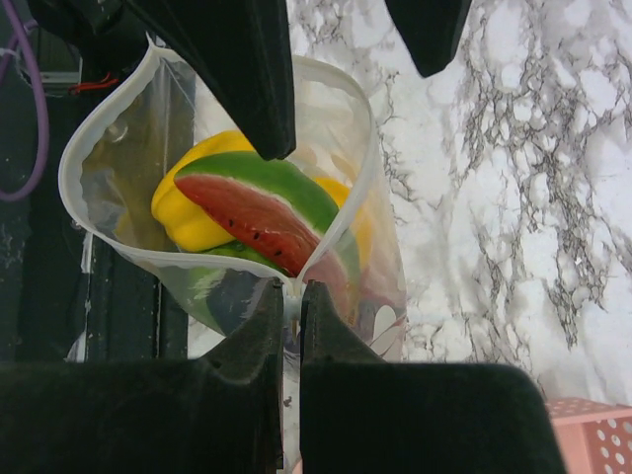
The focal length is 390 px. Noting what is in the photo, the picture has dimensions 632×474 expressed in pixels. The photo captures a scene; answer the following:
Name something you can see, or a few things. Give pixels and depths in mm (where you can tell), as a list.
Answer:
- zipper (178,262)
- zip-top bag (110,149)
- lumpy yellow pepper (188,211): 248 mm

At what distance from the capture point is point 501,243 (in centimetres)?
40.0

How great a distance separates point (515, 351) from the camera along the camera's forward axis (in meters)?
0.38

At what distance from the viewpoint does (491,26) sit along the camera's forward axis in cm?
44.6

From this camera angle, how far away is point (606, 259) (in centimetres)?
40.4

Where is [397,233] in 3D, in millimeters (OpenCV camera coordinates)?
(80, -6, 395)

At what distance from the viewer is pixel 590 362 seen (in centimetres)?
38.4

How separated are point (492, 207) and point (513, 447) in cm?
41.7

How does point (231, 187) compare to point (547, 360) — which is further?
point (547, 360)

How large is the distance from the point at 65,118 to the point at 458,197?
16.37 inches

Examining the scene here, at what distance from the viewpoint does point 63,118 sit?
1.291 feet

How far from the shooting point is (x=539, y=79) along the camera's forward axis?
1.435 ft

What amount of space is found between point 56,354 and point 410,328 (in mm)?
334

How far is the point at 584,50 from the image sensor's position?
44.7cm

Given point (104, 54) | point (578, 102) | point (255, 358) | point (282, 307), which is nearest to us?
point (255, 358)

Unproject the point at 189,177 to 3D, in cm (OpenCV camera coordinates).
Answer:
(-7.6, -3.7, 22.7)

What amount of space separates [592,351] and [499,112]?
269 mm

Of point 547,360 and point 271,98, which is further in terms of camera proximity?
point 547,360
